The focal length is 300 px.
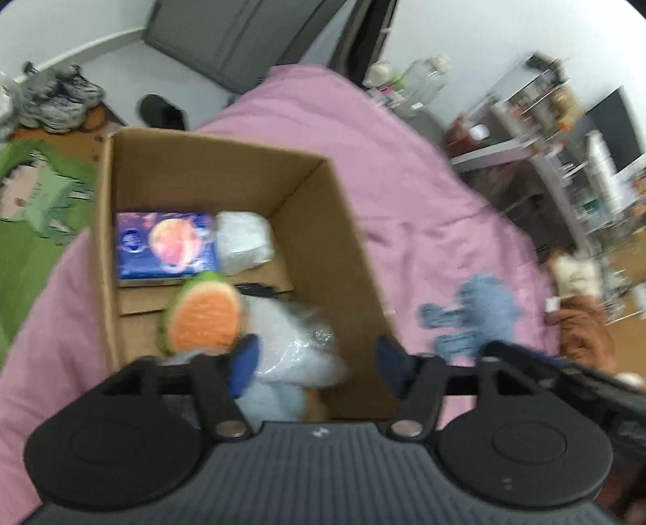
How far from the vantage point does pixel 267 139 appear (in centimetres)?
32.9

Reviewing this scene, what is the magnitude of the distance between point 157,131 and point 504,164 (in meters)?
1.10

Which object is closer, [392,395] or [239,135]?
[392,395]

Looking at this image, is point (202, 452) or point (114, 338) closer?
point (202, 452)

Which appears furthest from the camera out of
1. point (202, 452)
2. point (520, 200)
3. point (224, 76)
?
point (224, 76)

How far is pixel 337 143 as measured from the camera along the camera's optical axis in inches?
15.93

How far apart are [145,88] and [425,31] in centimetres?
104.4

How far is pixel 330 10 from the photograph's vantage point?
0.78 m

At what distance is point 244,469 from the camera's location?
0.155 feet

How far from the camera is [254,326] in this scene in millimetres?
190

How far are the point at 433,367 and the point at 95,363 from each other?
0.19 m

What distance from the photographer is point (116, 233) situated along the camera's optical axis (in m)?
0.17

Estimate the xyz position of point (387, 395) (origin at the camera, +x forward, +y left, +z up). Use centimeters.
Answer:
(18.8, -4.6, -8.5)

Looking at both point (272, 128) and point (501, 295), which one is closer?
point (501, 295)

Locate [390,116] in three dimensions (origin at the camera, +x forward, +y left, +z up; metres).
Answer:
(0.559, -0.147, 0.319)

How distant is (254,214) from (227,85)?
1.18 m

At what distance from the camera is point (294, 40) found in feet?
2.94

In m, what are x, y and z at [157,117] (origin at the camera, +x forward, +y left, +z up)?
(0.751, 0.504, 0.471)

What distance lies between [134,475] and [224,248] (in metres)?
0.18

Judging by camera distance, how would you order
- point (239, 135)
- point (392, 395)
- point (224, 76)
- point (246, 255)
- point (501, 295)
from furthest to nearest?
point (224, 76), point (239, 135), point (246, 255), point (392, 395), point (501, 295)

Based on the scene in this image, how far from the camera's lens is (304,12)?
802mm

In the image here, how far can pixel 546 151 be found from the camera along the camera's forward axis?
1.933 feet

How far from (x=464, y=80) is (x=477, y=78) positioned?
0.05m
